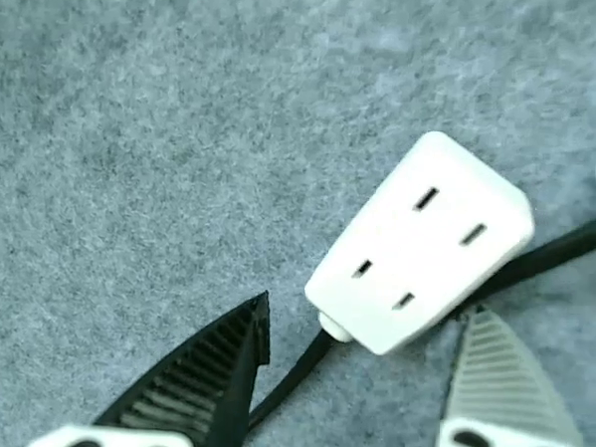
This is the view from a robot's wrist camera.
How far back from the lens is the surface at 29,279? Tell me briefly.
Roughly 6.4 in.
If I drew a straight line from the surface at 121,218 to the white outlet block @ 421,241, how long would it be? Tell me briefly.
approx 3.7 in
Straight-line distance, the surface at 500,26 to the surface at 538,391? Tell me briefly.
Roughly 2.8 in.
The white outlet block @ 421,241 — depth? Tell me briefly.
Approximately 3.6 in.
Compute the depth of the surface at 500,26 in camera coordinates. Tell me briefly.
Close to 3.5 in.
